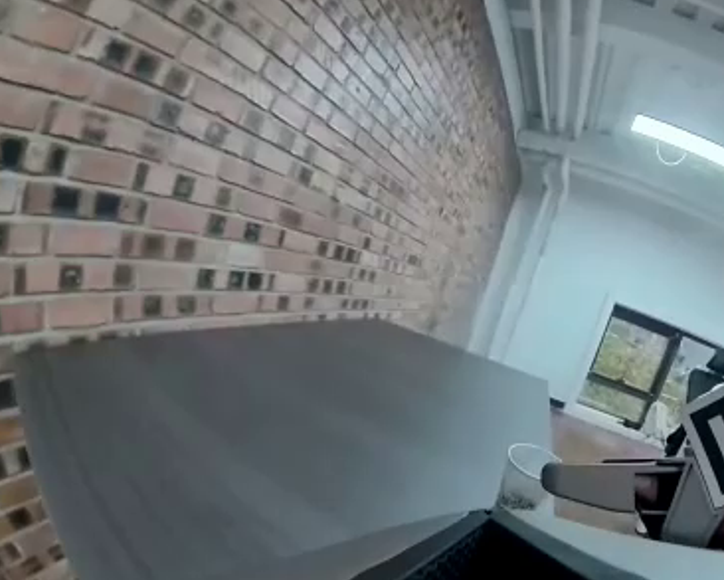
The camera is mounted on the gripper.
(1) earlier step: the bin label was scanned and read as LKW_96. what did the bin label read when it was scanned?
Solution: LKW_96
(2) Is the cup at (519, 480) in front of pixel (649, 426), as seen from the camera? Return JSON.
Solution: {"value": true}
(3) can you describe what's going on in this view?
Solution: the view is tilted and shows a big dark grey flat surface next to a brick wall. on the right there's a clear round container, some equipment and a window in a white wall. white pipes run along the ceiling near a long bright light.
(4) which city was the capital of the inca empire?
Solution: cusco
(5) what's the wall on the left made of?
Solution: it's a brick wall, with reddish bricks and some darker ones mixed in.
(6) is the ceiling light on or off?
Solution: the ceiling light is on.
